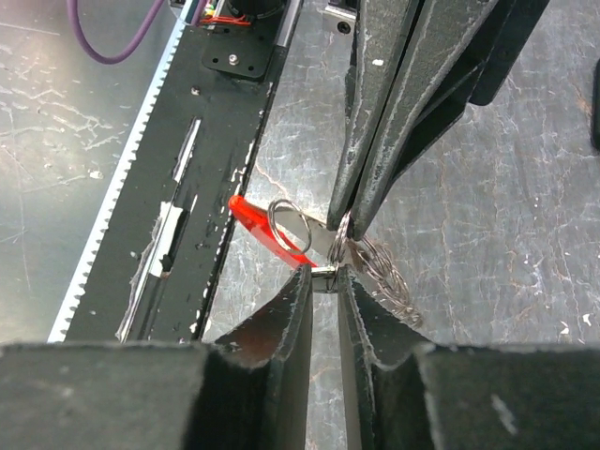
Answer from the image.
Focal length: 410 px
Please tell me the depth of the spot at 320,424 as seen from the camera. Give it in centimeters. Roughly 35 cm.
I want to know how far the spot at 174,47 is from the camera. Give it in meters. 0.46 m from the camera.
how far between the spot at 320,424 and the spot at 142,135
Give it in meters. It's about 0.33 m.
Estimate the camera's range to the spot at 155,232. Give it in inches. Roughly 16 in.
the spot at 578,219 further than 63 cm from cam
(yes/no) No
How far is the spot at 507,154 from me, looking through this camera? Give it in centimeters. It's about 41 cm away.
